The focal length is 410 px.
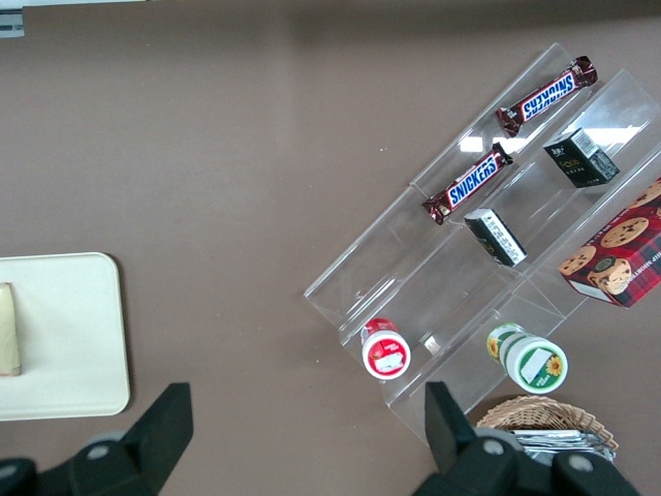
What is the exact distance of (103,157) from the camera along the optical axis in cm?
59.4

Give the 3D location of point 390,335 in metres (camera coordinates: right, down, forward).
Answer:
(0.056, 0.093, 0.423)

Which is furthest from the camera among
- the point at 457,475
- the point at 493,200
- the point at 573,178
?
the point at 493,200

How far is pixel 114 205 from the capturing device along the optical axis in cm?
59.9

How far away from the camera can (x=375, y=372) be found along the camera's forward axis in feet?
1.395

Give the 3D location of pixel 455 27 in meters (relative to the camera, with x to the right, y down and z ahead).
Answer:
(0.171, -0.312, 0.591)

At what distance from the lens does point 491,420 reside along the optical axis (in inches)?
24.61

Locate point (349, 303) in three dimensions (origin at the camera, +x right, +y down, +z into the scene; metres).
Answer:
(0.019, 0.087, 0.615)

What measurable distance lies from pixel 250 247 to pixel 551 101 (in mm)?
456

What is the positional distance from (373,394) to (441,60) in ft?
1.658

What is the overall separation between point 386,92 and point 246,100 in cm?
20.4

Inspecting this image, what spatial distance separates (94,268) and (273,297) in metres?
0.262

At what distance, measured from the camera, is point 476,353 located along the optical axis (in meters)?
0.531

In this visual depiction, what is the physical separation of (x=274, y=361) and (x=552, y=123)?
52.7 centimetres

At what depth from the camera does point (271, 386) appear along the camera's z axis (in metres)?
0.623

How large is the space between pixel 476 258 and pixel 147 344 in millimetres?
508

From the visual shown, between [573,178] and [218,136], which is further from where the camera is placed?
[218,136]

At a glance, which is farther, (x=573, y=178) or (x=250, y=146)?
(x=250, y=146)

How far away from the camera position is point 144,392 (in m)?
0.633

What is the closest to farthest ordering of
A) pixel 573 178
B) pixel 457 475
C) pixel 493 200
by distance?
pixel 457 475 < pixel 573 178 < pixel 493 200

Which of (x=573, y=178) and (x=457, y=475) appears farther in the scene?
(x=573, y=178)

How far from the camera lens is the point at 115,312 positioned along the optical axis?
1.994 ft

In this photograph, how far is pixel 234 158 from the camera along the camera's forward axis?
1.961 feet
